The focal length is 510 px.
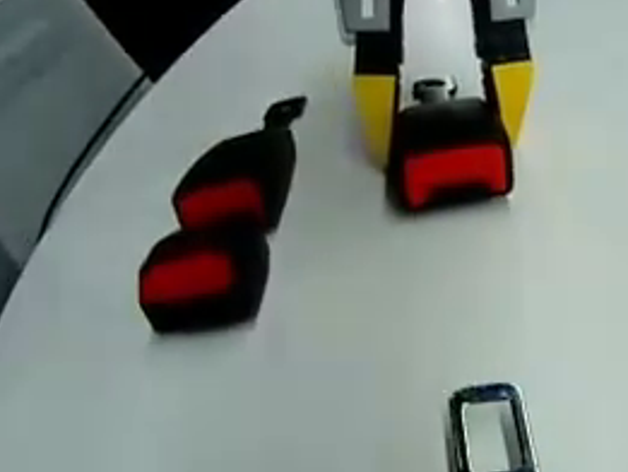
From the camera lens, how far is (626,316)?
0.147 metres

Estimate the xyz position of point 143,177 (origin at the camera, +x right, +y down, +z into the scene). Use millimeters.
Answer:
(-128, -47, 360)

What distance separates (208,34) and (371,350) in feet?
2.222

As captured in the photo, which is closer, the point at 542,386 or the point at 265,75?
the point at 542,386

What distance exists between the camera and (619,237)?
0.583 ft

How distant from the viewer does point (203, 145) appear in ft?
1.190

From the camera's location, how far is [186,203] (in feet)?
0.775

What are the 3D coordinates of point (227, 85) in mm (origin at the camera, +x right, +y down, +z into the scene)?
(-89, -140, 464)

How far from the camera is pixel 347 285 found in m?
0.201

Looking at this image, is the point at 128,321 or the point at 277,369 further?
the point at 128,321

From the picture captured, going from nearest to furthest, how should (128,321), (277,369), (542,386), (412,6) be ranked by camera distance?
(542,386) < (277,369) < (128,321) < (412,6)

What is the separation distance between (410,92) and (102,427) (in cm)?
26.6

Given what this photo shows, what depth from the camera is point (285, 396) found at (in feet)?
0.553

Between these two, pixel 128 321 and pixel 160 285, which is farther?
pixel 128 321

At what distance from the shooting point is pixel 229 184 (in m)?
0.232

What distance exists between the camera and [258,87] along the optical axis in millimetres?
429

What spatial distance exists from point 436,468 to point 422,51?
13.70 inches

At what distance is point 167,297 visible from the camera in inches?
7.72

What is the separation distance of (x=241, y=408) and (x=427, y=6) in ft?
1.633

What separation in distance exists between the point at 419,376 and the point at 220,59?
50.3 cm

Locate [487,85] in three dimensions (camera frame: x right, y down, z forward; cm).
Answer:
(7.8, -7.6, 23.3)

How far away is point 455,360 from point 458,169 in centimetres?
8.4

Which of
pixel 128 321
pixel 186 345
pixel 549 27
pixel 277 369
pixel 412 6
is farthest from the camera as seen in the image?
pixel 412 6
